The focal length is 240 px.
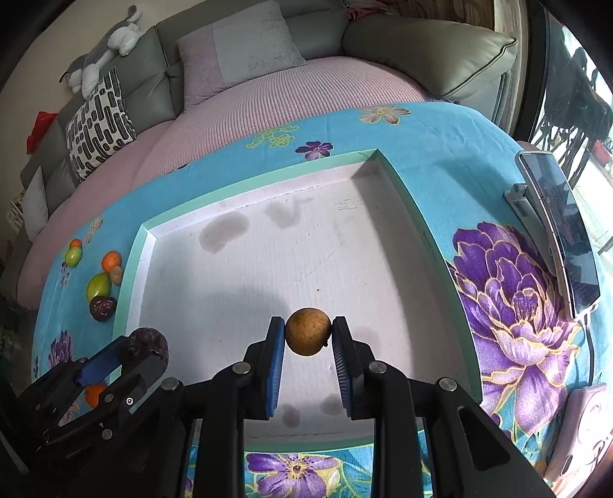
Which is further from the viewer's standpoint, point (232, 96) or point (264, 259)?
point (232, 96)

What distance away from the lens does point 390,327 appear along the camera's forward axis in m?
0.153

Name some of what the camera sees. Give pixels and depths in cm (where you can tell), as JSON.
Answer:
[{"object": "phone", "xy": [559, 233]}, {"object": "brown longan", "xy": [308, 331], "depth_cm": 10.9}]

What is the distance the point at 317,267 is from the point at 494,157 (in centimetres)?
27.3

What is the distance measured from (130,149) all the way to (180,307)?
775 millimetres

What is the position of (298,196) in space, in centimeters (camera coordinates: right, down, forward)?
(-0.7, -6.9, 23.6)

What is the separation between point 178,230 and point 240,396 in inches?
9.78

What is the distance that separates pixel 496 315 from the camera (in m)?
0.131

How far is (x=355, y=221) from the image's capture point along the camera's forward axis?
204 millimetres

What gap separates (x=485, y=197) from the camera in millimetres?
182

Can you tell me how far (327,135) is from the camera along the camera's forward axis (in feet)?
0.938

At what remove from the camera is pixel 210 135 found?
1.301 feet

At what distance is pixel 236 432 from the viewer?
4.8cm

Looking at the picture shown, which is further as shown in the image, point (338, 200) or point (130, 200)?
point (130, 200)

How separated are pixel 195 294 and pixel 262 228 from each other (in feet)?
0.299

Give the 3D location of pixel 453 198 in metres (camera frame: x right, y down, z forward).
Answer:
(0.143, -0.063, 0.189)

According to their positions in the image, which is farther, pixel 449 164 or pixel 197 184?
pixel 197 184

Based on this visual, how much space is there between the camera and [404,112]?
28.5 cm
